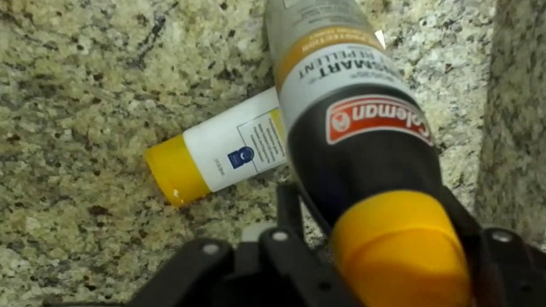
Given the slim bottle at pixel column 363, row 119 and the counter at pixel column 40, row 77, the farther one from the lens is the counter.
The spot at column 32, row 103 has a depth from the camera of 10.8 inches.
The spot at column 30, row 267 and the spot at column 344, row 146 differ in depth, and the closer of them is the spot at column 344, row 146.
The spot at column 434, row 55 is at a depth of 11.5 inches.
The distance from the camera to the spot at column 499, row 178 is 12.2 inches.
Comparing the spot at column 485, row 183 with the spot at column 419, row 128, the object at greater depth is the spot at column 485, row 183.
